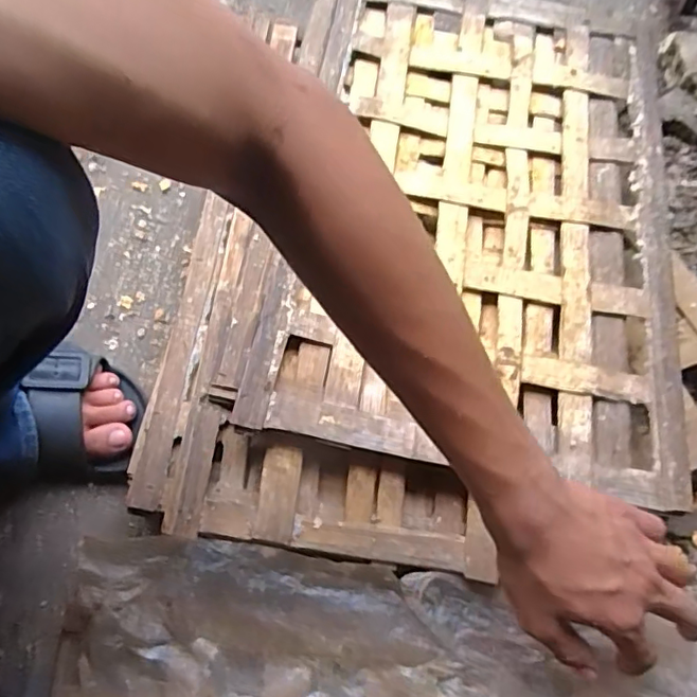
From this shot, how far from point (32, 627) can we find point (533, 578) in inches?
15.76

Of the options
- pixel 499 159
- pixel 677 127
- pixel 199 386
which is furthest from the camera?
pixel 677 127

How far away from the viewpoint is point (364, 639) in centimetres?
44.1

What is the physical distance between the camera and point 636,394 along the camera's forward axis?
0.500 metres

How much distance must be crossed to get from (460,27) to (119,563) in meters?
0.618

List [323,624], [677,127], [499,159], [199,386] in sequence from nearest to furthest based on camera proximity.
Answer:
[323,624], [199,386], [499,159], [677,127]

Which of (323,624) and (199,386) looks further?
(199,386)

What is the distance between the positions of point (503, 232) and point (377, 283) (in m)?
0.341

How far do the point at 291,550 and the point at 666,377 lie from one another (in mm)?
327

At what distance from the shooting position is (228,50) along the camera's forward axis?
0.698 feet

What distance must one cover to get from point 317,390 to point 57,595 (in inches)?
10.99

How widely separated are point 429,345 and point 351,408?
0.199m

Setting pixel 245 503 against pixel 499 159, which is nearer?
pixel 245 503

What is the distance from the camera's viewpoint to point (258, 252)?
517mm

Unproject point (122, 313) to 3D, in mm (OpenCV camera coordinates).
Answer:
(-227, -35, 587)

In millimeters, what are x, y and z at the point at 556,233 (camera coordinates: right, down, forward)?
(189, -106, 568)

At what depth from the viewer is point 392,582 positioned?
452 mm

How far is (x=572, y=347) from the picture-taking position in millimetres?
516

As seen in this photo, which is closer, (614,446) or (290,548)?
(290,548)

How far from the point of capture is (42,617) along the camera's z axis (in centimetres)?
48.6

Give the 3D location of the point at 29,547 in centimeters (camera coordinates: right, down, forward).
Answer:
(-27.4, 17.0, 50.1)

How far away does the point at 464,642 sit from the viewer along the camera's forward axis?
0.453m

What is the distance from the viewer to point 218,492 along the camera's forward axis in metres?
0.470
